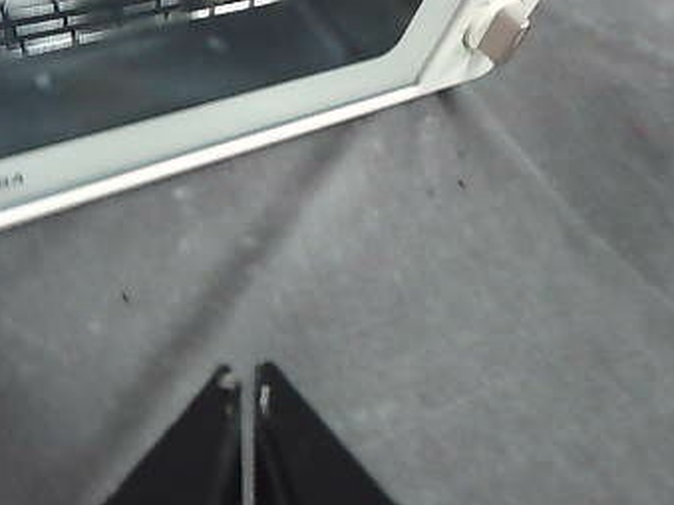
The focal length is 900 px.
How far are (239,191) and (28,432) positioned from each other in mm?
167

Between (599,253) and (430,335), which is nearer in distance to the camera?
(430,335)

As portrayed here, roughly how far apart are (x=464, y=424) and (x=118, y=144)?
0.680 ft

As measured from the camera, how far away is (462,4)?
467mm

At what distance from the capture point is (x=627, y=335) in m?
0.508

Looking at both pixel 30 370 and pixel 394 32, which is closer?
pixel 30 370

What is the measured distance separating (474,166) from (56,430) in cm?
28.9

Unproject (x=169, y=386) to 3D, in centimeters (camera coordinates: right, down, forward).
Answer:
(-7.3, 5.9, 39.7)

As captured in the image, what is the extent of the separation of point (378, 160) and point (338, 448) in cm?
42.7

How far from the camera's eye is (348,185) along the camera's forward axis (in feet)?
1.634

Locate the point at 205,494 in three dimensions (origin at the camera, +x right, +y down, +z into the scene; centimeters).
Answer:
(-1.2, 2.3, 8.6)

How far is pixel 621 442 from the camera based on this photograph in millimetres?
467

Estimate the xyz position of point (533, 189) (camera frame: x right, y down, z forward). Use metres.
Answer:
(0.116, -0.038, 0.546)

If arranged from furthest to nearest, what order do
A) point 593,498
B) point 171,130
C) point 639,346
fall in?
point 639,346, point 593,498, point 171,130

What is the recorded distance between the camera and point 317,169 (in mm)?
497

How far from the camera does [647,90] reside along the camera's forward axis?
0.641 metres

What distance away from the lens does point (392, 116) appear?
540 mm

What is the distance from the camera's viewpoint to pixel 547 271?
1.685 ft

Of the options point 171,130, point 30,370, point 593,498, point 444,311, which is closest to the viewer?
point 30,370

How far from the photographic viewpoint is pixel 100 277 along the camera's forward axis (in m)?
0.415

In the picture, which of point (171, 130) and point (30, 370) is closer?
point (30, 370)

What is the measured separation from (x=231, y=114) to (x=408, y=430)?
16.9 cm

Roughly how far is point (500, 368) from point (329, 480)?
386mm
